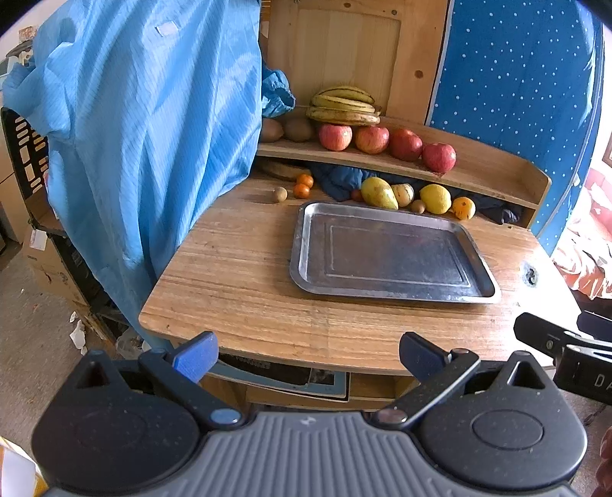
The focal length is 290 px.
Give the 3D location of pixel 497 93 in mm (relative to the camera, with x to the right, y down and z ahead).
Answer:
(387, -352, 407)

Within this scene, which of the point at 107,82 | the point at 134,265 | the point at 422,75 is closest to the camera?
the point at 107,82

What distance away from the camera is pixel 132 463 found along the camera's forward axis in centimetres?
3.7

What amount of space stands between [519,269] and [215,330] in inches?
18.97

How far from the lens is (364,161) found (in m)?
0.493

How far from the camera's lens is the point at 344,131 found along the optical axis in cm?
48.5

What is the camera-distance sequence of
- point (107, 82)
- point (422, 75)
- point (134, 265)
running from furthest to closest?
point (422, 75) > point (134, 265) > point (107, 82)

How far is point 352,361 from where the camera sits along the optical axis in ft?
0.875

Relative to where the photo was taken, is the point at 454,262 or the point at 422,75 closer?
the point at 454,262

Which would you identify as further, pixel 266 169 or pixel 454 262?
pixel 266 169

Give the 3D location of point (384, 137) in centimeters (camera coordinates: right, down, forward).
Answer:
(14.4, -24.3, 48.9)

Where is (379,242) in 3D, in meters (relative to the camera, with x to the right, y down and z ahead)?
(0.105, -0.032, 0.412)

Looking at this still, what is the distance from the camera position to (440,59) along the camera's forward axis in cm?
41.0

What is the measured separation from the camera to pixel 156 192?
38.7 cm

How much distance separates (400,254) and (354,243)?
69mm

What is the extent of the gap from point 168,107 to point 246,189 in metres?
0.214

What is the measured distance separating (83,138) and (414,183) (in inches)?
23.61

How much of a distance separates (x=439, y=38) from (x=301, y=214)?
45.8 centimetres

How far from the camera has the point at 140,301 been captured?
44.4cm

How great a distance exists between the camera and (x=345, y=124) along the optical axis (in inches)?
19.05

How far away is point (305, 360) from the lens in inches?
10.39

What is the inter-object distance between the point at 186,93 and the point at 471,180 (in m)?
0.547

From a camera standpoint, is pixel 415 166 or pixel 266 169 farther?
pixel 266 169
